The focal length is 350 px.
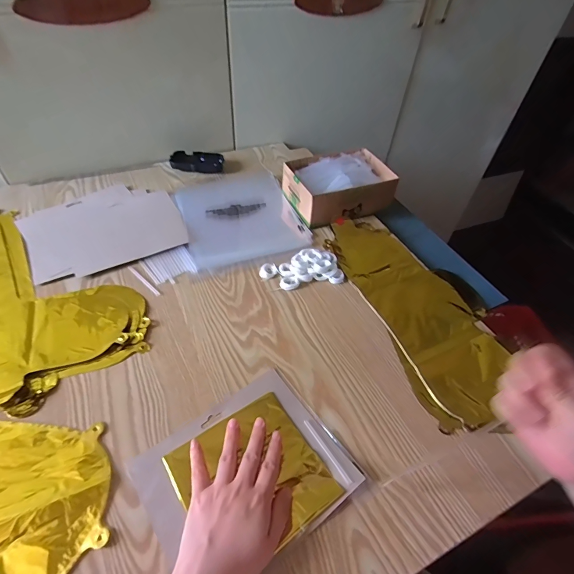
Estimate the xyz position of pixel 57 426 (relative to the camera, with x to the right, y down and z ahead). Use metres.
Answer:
(-0.259, 0.157, 0.396)

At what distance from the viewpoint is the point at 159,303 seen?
51.9cm

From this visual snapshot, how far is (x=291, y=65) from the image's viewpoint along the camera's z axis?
3.124ft

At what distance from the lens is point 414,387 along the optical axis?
45.4 centimetres

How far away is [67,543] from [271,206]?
0.56 metres

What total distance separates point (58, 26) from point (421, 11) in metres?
0.72

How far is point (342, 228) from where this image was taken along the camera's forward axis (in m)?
0.63

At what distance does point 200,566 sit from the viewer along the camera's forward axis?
0.28 metres

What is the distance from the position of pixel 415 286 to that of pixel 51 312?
1.789 ft

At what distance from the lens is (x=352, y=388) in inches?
17.67

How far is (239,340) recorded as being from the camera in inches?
19.09

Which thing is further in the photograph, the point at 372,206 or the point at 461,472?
the point at 372,206

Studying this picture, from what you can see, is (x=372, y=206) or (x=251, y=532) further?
(x=372, y=206)

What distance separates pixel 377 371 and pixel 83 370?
1.233 feet

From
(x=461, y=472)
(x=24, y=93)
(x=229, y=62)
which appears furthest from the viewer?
(x=229, y=62)

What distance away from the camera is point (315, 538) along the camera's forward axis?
0.34 m

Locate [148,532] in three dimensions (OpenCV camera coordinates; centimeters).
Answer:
(-13.3, 23.6, 33.9)

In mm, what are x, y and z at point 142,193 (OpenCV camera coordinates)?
(-285, -185, 692)

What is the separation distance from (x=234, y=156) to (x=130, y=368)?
55.4 cm

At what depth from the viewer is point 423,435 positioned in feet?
1.35

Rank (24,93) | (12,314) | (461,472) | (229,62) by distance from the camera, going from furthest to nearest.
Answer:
(229,62)
(24,93)
(12,314)
(461,472)

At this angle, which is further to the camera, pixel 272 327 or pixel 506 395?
pixel 272 327

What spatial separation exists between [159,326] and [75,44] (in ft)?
1.72
